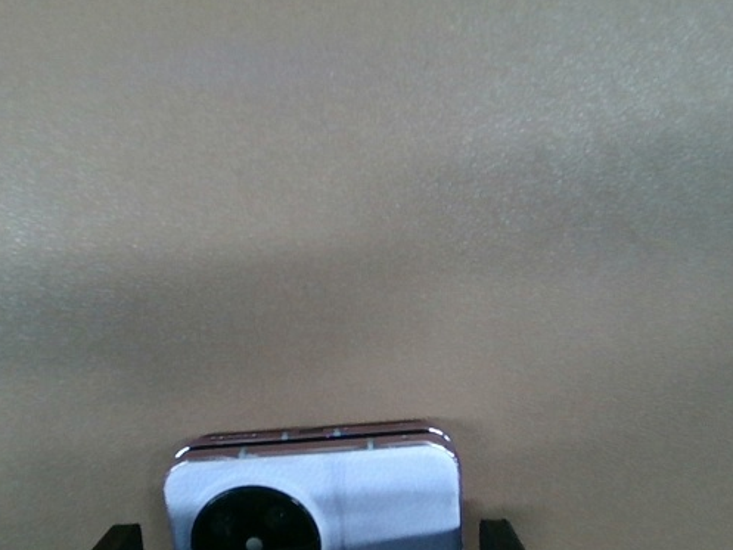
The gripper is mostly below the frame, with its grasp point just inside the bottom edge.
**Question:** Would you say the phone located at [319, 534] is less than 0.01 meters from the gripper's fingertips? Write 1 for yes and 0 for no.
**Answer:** 0

